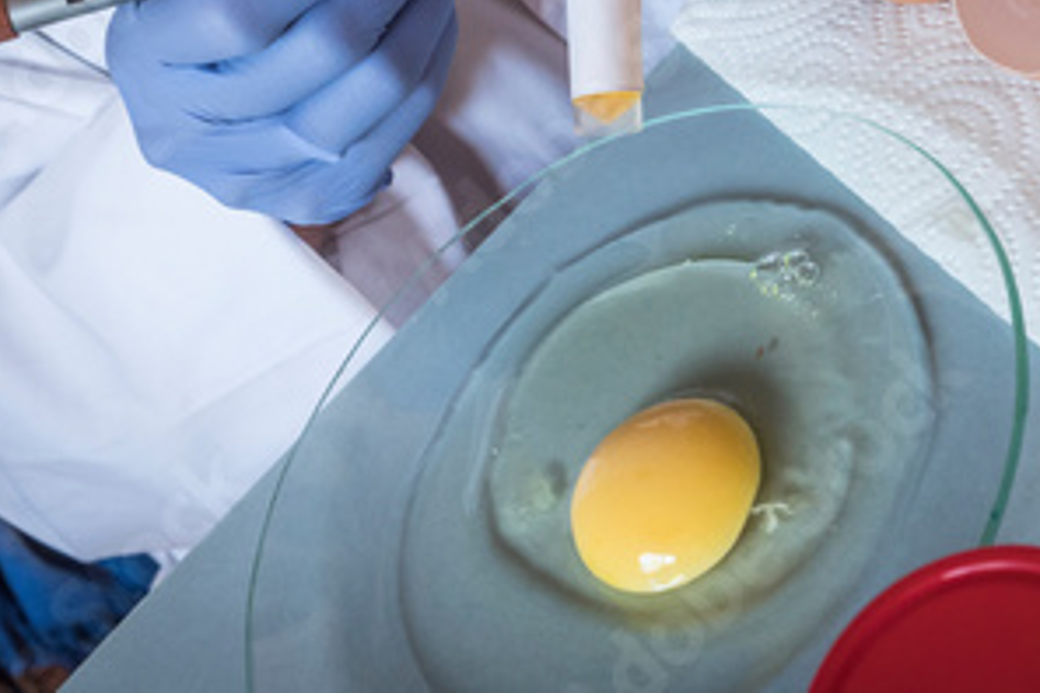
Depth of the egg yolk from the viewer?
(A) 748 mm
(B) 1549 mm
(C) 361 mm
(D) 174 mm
C

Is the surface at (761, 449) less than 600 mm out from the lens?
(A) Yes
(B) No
A

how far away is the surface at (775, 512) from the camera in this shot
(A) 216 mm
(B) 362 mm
B

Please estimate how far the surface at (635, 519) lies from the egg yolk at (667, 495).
8 mm

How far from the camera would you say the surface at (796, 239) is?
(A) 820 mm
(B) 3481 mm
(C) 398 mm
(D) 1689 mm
C

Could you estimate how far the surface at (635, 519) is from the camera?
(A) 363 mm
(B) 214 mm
A

